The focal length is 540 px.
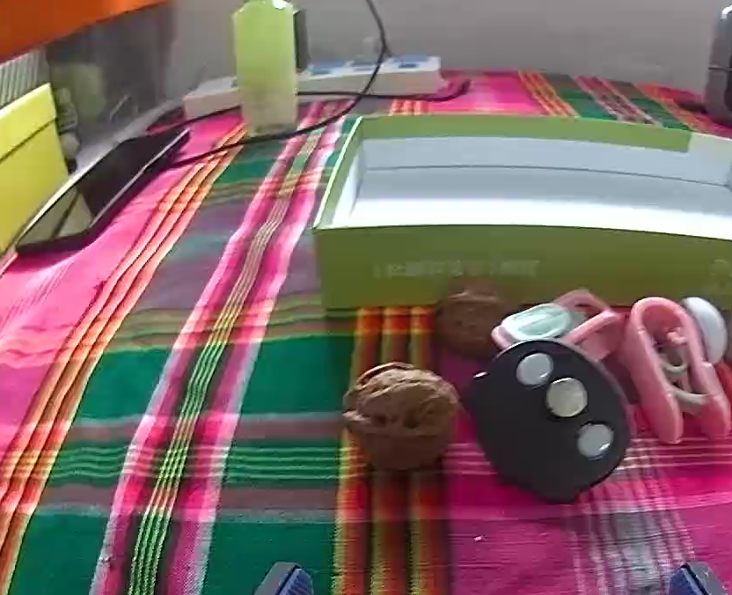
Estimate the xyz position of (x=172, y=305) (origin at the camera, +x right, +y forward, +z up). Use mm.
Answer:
(-89, 239, 0)

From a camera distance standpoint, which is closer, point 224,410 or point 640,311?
point 640,311

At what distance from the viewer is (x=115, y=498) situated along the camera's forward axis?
0.155 m

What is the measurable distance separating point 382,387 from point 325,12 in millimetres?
637

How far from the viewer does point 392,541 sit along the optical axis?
5.17 inches

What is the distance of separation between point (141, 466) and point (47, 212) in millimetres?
285

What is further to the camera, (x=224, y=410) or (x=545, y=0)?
(x=545, y=0)

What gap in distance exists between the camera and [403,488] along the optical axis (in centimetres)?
14.5

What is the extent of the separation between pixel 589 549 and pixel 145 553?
0.413ft

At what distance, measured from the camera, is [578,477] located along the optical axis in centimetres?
13.0

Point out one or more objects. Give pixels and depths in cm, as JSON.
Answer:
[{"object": "open green-and-white box", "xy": [579, 207], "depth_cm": 27.4}, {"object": "green bottle", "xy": [267, 44], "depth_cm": 39.3}, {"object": "black remote", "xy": [550, 420], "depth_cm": 13.7}]

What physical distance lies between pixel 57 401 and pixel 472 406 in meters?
0.168

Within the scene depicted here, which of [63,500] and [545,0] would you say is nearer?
[63,500]

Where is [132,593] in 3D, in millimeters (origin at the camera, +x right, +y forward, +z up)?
(-71, 127, -76)

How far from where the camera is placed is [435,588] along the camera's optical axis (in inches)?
4.67

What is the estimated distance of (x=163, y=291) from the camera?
9.84 inches

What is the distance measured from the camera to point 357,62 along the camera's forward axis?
1.712 feet

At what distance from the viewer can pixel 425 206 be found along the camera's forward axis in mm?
282
